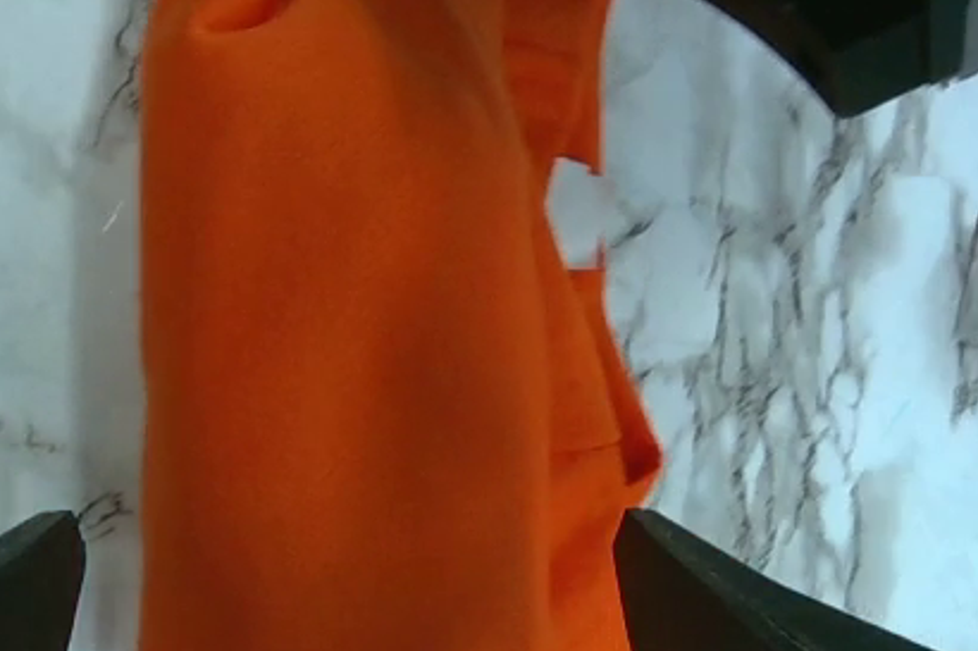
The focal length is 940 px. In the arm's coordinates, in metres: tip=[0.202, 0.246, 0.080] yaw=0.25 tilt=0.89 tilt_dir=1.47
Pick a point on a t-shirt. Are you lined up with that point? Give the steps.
T-shirt: at (356, 382)
Going straight down, the gripper lands at: (322, 523)
Gap right in the picture ~ 0.007 m
Gap up in the picture ~ 0.024 m
Picture right, in the arm's axes = (cos(yaw), sin(yaw)) = (cos(0.25), sin(0.25)) = (0.969, 0.247)
Picture up, in the arm's axes = (-sin(yaw), cos(yaw)) = (-0.247, 0.969)
Move = gap right * picture right + gap up * picture up = 0.007 * (0.969, 0.247) + 0.024 * (-0.247, 0.969) = (0.001, 0.025) m
Goal = tip + move = (0.202, 0.246) + (0.001, 0.025) = (0.203, 0.271) m
Length of the move = sqrt(0.001**2 + 0.025**2) = 0.025 m
Lined up (within 0.02 m)? 0.025 >= 0.02, so no
